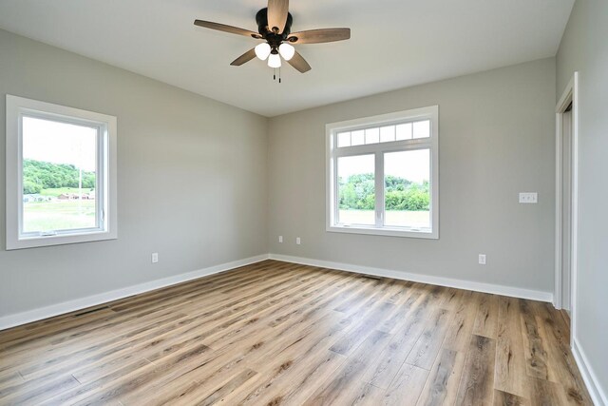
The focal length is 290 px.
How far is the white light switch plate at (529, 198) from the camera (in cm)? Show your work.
Edges: (518, 197), (538, 197)
Actual span: about 23.0 cm
Span in pixels = 538 - 518 = 20 px
Distance = focal length * actual span / span in pixels = 290 * 23.0 / 20 = 333.5 cm
